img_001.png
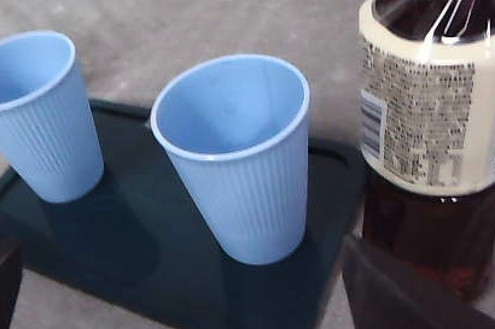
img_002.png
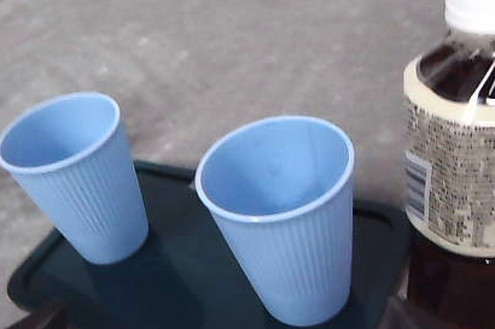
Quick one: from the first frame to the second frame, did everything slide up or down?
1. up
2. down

2

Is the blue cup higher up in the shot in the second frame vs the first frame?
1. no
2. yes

1

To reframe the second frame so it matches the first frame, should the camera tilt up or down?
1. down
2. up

1

